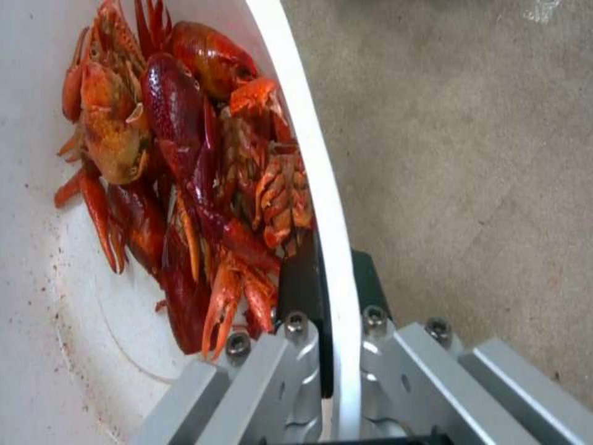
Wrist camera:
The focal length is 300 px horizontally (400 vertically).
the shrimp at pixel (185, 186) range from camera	16.2 cm
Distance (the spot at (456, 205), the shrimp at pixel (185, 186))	63.2 cm
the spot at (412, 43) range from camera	63.5 cm
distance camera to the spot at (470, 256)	65.0 cm
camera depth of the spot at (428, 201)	66.5 cm
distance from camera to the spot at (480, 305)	65.6 cm
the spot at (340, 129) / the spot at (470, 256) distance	35.4 cm
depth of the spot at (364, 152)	69.4 cm
